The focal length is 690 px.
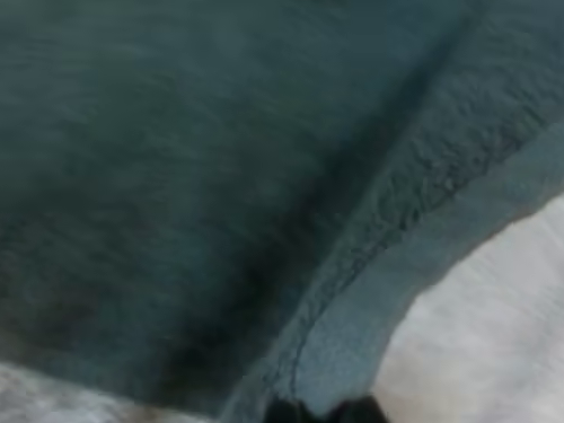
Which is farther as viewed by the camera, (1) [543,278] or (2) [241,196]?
(1) [543,278]

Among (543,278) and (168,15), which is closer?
(168,15)

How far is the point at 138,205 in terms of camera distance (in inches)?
4.92

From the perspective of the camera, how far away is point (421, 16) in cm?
13.2

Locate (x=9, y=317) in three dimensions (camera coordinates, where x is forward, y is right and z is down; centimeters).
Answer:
(12.1, -4.7, 1.8)

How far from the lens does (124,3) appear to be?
0.126 metres

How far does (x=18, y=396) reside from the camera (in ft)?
0.396

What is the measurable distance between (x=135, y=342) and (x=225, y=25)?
0.198ft

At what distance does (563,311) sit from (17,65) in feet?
0.521

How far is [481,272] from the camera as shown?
19.3 cm

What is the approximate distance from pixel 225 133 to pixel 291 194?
0.66 inches

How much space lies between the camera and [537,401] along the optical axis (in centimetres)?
19.7

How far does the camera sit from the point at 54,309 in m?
0.122

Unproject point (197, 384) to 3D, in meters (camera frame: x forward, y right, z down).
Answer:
(0.125, -0.015, 0.031)

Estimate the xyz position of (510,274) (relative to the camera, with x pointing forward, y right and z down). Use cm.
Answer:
(19.6, 6.5, 1.8)

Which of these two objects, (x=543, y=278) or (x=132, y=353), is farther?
(x=543, y=278)

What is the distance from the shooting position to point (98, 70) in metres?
0.125

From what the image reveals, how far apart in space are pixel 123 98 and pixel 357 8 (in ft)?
0.155

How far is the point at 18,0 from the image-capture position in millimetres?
122
